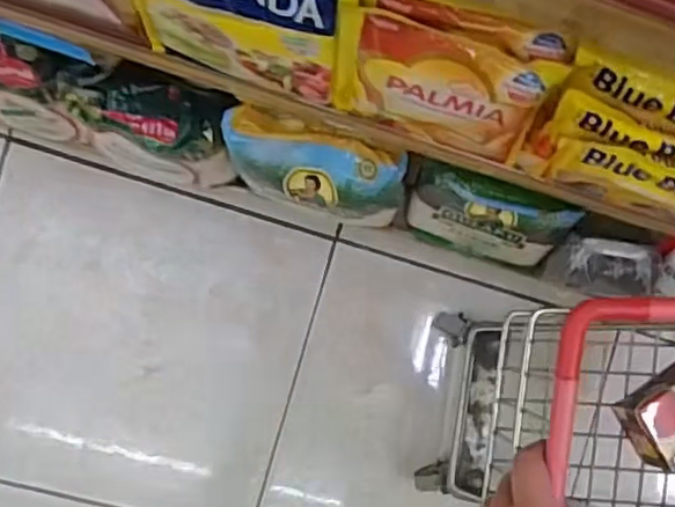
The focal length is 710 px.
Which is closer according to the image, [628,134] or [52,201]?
[628,134]

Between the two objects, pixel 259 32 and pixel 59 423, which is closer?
pixel 259 32

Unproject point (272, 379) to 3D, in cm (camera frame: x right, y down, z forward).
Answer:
(-7.9, 16.6, 94.5)

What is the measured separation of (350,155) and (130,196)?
16.08 inches

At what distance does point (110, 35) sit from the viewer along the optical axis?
1.847 ft

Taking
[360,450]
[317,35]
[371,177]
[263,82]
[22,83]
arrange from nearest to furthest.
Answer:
[317,35] < [263,82] < [371,177] < [22,83] < [360,450]

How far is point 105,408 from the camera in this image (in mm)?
959

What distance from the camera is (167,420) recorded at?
0.954 meters

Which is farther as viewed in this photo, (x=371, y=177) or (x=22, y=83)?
(x=22, y=83)

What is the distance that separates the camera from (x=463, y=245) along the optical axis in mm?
753

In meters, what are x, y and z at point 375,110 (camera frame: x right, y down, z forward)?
(0.032, -0.099, 0.533)

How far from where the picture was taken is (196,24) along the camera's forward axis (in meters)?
0.521

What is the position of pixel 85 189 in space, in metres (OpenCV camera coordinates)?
(-0.290, -0.068, 0.967)

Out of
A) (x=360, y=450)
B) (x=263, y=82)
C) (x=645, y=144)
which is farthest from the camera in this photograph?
(x=360, y=450)

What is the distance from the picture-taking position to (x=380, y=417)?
92.5 cm

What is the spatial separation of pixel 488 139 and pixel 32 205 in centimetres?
64.7

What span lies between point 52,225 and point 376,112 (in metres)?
0.571

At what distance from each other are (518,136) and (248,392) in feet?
1.833

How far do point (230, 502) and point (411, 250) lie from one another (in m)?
0.404

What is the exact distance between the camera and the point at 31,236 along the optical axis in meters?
0.975

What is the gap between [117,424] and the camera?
0.956 metres

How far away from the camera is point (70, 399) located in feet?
3.148

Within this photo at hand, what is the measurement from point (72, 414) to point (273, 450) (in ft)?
0.811
